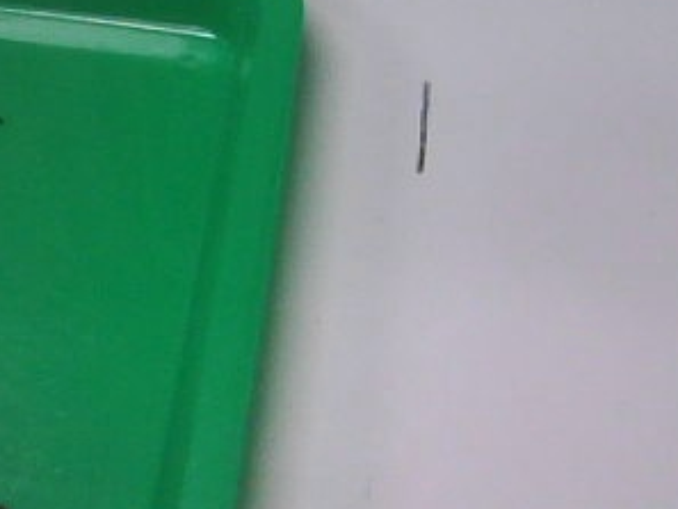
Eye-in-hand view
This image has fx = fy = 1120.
Depth to the point at (377, 53), please. No need to be exact. Tell me briefly. About 0.40 m.
I'd like to know the distance between the point at (576, 416) and the point at (423, 459). No need to be exact. Tell me briefly. Straight line: 0.05 m.
Compute the depth of the point at (628, 78) in camera coordinates. No need to be exact. Tell me briefly. 0.40 m or so.
Please report the distance between the lens and the point at (423, 459). No need to be exact. Tell me briefly. Approximately 0.32 m.
